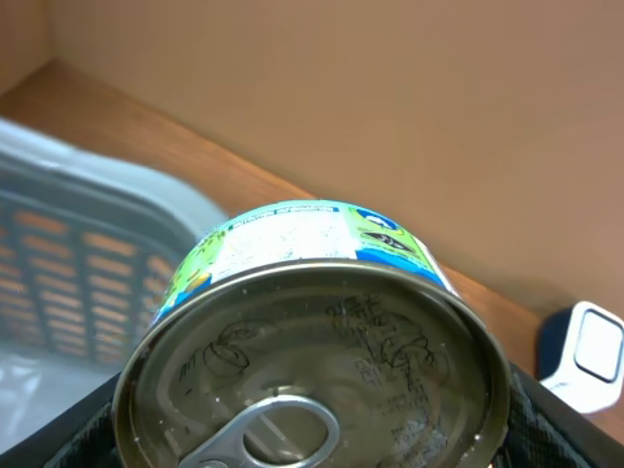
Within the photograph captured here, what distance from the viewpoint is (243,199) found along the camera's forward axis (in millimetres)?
557

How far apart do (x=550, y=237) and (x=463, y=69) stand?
0.859 ft

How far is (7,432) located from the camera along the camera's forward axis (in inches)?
13.33

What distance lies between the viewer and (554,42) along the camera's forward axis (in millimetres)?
370

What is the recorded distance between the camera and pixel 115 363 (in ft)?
1.19

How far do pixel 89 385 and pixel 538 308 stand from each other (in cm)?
60.1

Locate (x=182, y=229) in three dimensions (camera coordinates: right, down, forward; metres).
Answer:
(-0.060, -0.002, 0.197)

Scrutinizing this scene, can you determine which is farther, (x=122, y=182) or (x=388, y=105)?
(x=388, y=105)

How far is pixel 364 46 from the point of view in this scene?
1.411 feet

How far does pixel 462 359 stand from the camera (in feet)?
0.25

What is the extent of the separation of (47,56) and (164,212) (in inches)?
20.09

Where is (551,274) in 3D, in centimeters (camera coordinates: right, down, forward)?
(34.0, 5.8, 58.6)

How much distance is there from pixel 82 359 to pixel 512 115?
0.48m

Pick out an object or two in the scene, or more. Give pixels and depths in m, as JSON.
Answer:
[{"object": "can", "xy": [313, 343], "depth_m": 0.075}]

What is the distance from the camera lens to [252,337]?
0.240ft

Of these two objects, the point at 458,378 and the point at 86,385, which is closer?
the point at 458,378

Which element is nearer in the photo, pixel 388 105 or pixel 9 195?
pixel 9 195

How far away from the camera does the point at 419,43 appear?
0.41 metres
